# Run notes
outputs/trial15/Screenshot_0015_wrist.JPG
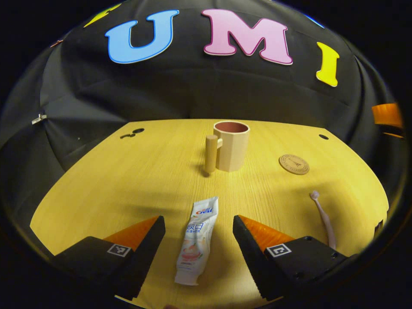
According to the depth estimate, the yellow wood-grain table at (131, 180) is 261 mm from the camera.
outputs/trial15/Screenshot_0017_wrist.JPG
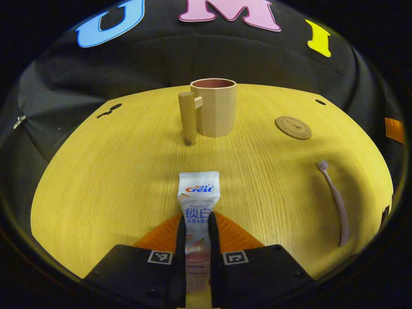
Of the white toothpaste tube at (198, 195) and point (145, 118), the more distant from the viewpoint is point (145, 118).
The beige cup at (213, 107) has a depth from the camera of 206 mm.
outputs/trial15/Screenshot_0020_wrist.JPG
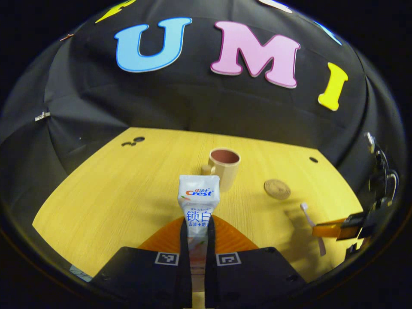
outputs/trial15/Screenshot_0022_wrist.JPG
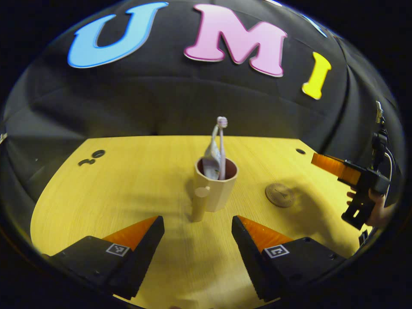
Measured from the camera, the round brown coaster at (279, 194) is 302 mm away.
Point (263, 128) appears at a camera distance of 553 mm.
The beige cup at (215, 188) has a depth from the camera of 206 mm.
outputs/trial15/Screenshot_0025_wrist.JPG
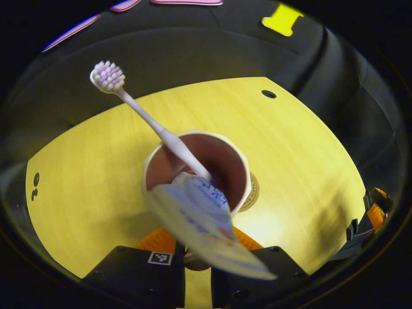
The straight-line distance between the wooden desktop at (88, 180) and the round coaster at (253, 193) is 332 mm.
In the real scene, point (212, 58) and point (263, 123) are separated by 257 mm, point to point.
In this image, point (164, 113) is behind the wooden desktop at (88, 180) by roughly 107 mm.
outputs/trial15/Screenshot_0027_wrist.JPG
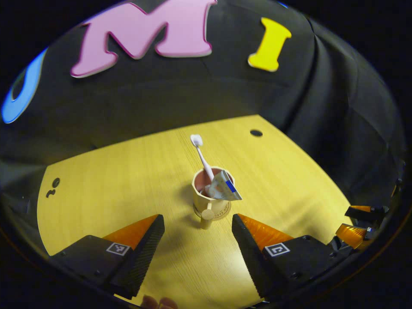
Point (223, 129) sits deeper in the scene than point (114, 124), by 189 mm.
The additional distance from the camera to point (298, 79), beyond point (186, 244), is 226 mm.
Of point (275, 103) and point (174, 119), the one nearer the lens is point (174, 119).
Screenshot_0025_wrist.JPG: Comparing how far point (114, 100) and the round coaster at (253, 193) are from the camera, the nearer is the round coaster at (253, 193).
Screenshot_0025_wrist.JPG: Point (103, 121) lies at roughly 289 mm from the camera.
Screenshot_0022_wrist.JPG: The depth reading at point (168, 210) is 236 mm.
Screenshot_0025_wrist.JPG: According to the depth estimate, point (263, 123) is 319 mm from the camera.
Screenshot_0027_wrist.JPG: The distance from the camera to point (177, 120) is 470 mm.
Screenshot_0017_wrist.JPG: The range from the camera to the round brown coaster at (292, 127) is 263 mm.
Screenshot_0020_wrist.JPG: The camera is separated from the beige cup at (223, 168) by 307 mm.
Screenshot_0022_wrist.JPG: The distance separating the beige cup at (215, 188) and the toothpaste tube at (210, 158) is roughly 58 mm.
